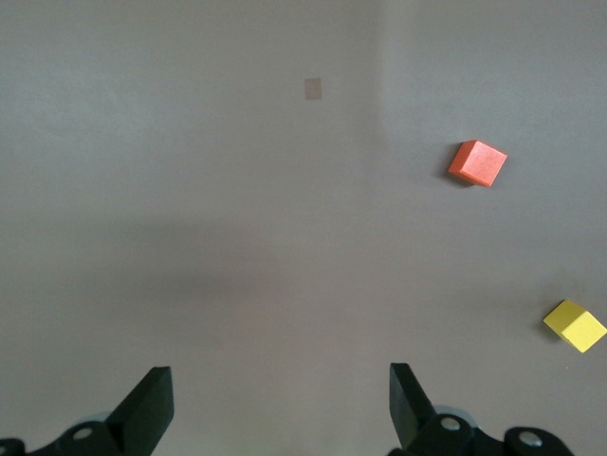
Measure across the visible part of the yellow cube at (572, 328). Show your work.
Real span ≈ 5.2 cm
Opposite edges: (563, 338), (588, 312)
Span in pixels = √((588 − 563)² + (338 − 312)²) = 36 px
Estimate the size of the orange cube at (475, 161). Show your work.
Real span ≈ 6.1 cm
Opposite edges: (457, 152), (497, 172)
Span in pixels = √((497 − 457)² + (172 − 152)²) = 45 px
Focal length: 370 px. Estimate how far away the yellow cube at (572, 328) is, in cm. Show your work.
Depth = focal length × real span ÷ span in pixels = 370 × 5.2 ÷ 36 = 53.4 cm
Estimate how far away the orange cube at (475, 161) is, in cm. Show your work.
Depth = focal length × real span ÷ span in pixels = 370 × 6.1 ÷ 45 = 50.2 cm
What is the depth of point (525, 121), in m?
0.535
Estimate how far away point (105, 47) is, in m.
0.529
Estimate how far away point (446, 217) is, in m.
0.563
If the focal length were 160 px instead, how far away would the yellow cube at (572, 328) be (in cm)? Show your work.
Depth = focal length × real span ÷ span in pixels = 160 × 5.2 ÷ 36 = 23.1 cm
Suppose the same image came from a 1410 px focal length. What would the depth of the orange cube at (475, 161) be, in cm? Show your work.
Depth = focal length × real span ÷ span in pixels = 1410 × 6.1 ÷ 45 = 191.1 cm
